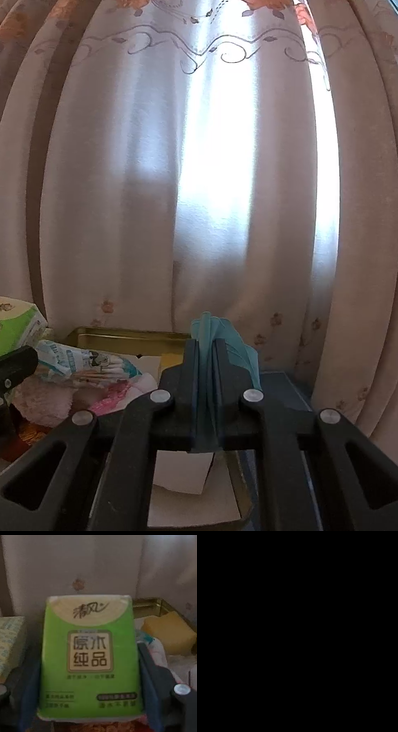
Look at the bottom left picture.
From the viewpoint of this photo, the surface at (121,568) is thirty centimetres away.
A straight line from the surface at (83,551) to the green tissue pack at (90,656) would be twenty-one centimetres long.
From the surface at (121,568) to the surface at (170,551) it is eight centimetres.
In camera coordinates, the green tissue pack at (90,656) has a depth of ten centimetres.
Of the surface at (9,701) and the surface at (173,643), the one in front from the camera's view is the surface at (9,701).
The surface at (5,540) sits twenty-four centimetres from the camera.
Between the surface at (5,540) and the surface at (105,575), the distance is fifteen centimetres.
